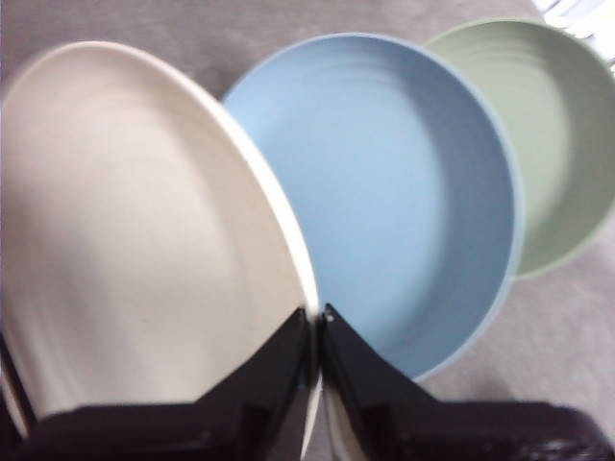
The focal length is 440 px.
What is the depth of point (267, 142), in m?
0.282
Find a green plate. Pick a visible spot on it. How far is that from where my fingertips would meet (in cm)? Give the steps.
Where the fingertips would meet: pixel (314, 319), depth ≈ 13.3 cm
Green plate: pixel (548, 85), depth ≈ 32.6 cm
Forward = object depth − fingertip depth = 32.6 − 13.3 = 19.3 cm
Right of the fingertips ≈ 17.3 cm
Down from the fingertips ≈ -13.5 cm
Distance = √(forward² + right² + down²) = √(19.3² + 17.3² + (-13.5)²) = 29.2 cm
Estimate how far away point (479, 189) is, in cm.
22.1
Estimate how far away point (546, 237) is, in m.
0.336
